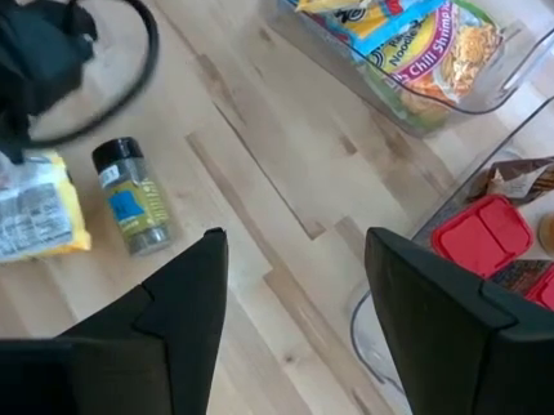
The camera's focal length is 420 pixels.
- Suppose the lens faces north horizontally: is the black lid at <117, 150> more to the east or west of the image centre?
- west
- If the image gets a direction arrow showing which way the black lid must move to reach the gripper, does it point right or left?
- right
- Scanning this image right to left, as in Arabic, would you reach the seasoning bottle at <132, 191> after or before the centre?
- after
